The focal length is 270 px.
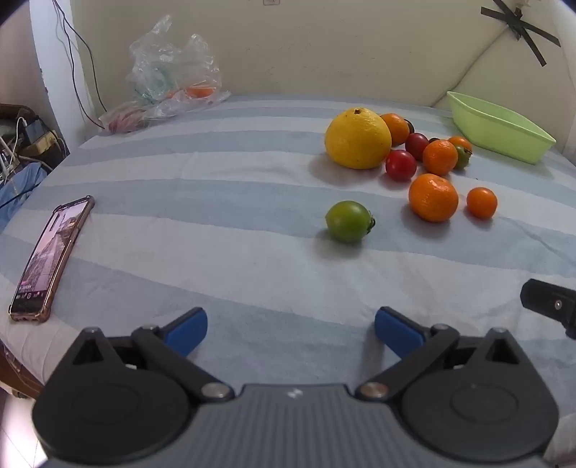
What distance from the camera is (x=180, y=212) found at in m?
0.244

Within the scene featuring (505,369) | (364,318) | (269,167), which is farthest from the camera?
(269,167)

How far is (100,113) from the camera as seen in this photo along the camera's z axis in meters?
0.550

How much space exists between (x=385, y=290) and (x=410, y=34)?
19.89 inches

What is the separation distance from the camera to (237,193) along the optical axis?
0.835 ft

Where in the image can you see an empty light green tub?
(499, 126)

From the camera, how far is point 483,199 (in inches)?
7.90

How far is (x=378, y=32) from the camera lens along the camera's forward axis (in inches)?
14.66

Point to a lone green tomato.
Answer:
(349, 220)

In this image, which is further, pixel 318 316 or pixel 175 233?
pixel 175 233

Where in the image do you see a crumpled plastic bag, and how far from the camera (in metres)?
(173, 77), 0.436 metres

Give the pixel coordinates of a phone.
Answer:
(50,259)

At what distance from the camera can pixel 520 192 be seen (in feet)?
0.793

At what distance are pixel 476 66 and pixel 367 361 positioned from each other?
1.959ft

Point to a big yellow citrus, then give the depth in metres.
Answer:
[357, 139], 0.239 metres

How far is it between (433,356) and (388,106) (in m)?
0.480

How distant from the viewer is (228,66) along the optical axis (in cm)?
47.0

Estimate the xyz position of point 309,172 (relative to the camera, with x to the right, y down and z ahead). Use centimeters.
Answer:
(1.6, -7.8, 27.0)

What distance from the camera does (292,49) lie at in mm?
432

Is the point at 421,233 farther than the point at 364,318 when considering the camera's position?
Yes

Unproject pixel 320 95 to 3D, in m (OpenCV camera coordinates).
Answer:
(0.052, -0.299, 0.468)

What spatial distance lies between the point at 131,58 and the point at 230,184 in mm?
437
